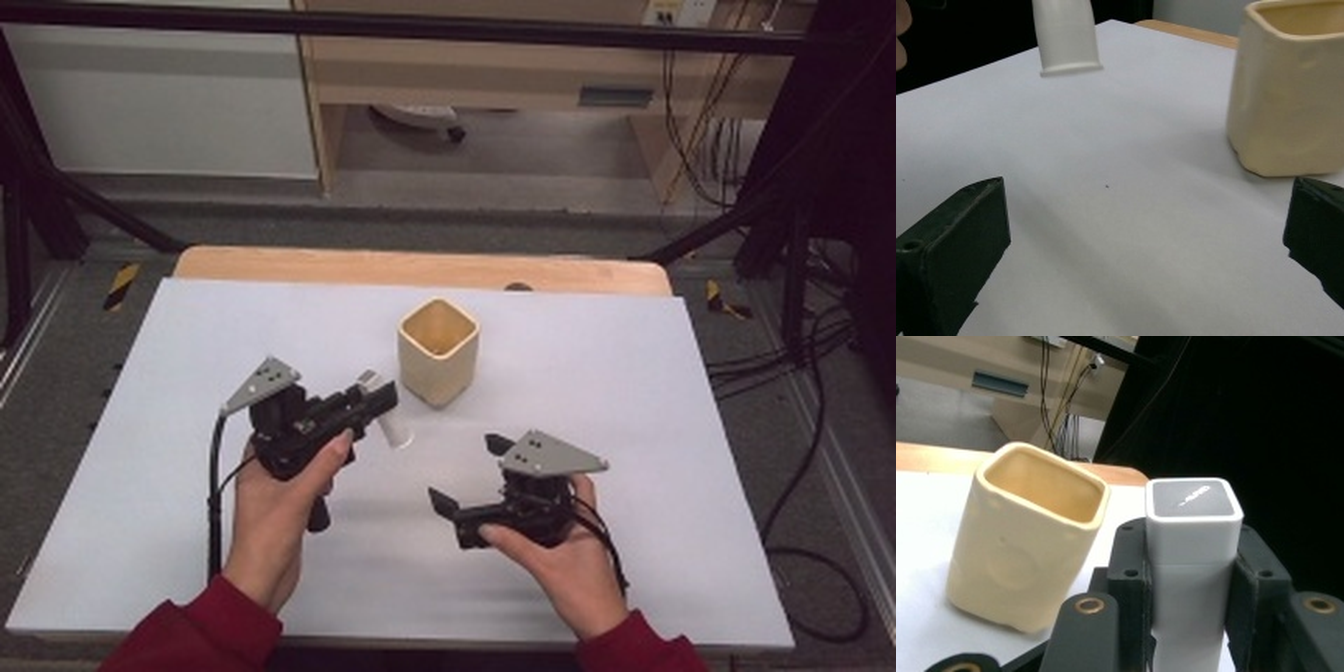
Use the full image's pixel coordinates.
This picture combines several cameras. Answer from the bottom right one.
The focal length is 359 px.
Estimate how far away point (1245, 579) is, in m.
0.080
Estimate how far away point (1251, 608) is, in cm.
7.8
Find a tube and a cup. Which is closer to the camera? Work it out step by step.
Tube: at (1186, 603), depth ≈ 9.2 cm
Cup: at (1023, 549), depth ≈ 22.1 cm
Depths: 9.2 < 22.1
Closer to the camera: tube
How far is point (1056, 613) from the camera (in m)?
0.265
